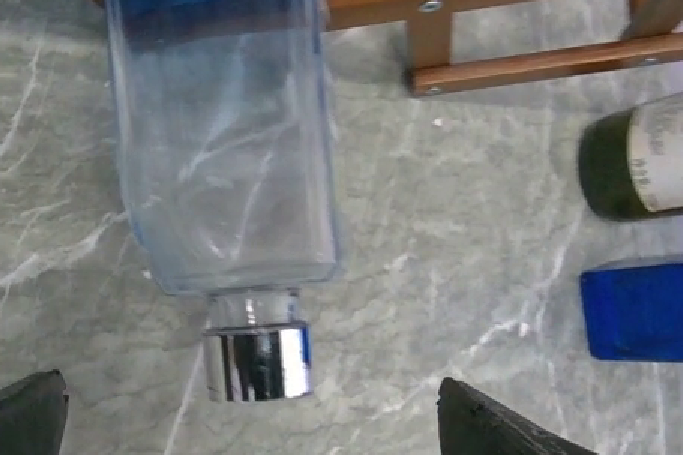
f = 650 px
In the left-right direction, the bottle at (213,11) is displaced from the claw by 1.2 cm left.
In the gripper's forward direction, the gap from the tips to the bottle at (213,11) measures 9.8 cm.
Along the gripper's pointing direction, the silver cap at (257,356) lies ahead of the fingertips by 3.0 cm.
